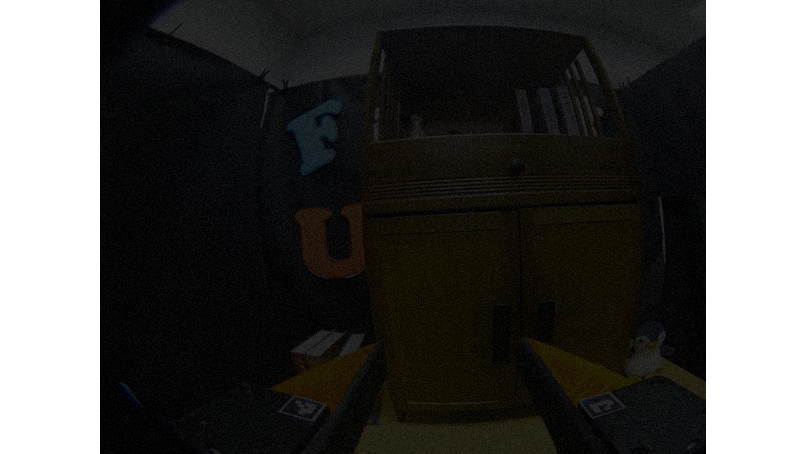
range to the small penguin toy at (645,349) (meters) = 0.36
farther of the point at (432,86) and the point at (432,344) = point at (432,86)
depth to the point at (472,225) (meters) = 0.41
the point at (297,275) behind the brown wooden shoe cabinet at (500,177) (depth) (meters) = 0.53
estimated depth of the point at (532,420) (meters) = 0.39
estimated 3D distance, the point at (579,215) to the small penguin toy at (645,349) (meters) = 0.47
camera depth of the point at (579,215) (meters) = 0.37
